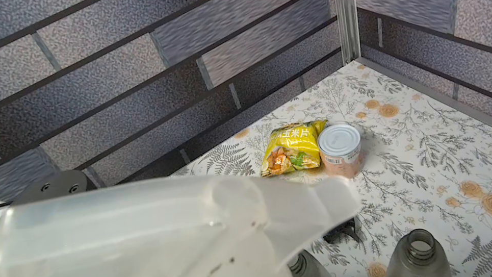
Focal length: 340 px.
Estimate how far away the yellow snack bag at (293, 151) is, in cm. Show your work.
Real span ≈ 9.1 cm
Endpoints: (289, 124), (297, 169)
Span in the image = √((297 - 289)² + (169 - 124)²) = 46 px
Depth = focal length · real span / span in the image = 340 · 9.1 / 46 = 67.3 cm
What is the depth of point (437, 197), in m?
0.542
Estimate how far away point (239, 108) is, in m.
0.849
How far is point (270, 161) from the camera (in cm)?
65.6
